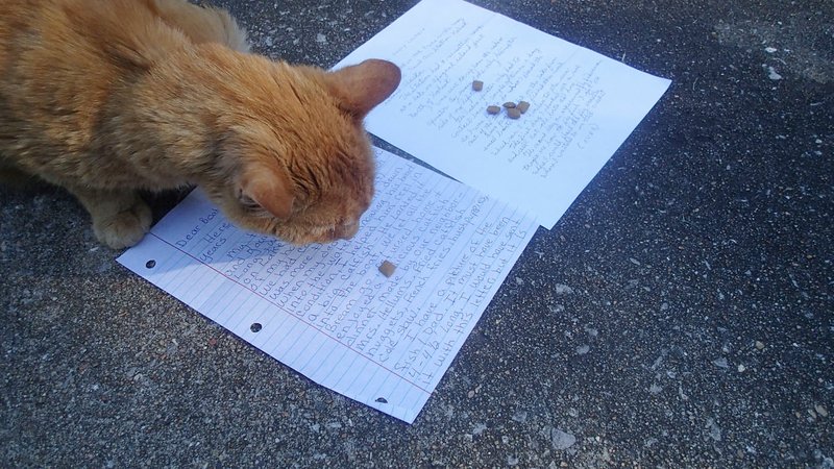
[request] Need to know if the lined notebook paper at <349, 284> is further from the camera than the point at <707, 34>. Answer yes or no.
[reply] No
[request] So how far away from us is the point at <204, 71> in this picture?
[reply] Close to 45.7 centimetres.
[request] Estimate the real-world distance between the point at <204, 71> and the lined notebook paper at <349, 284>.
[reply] About 19.5 centimetres, straight-line.
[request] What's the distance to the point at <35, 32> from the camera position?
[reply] Close to 47.1 centimetres.
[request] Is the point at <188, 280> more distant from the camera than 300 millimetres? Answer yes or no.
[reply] Yes
